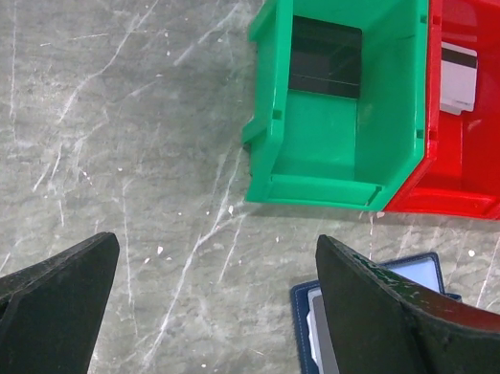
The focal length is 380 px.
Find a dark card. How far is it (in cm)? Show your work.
Position in the image: (325, 58)
Opposite edges: (323, 94), (328, 23)
Size in pixels = sqrt((328 - 323)^2 + (94 - 23)^2) = 71 px
True size ≈ 6.5 cm
Distance = focal length * true size / size in pixels = 380 * 6.5 / 71 = 34.8 cm
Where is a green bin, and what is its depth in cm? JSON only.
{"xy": [328, 157], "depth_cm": 34.2}
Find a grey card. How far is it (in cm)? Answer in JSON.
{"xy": [324, 347], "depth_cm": 31.8}
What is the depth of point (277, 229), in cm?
32.8
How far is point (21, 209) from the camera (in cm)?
28.0
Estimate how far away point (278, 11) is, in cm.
25.4
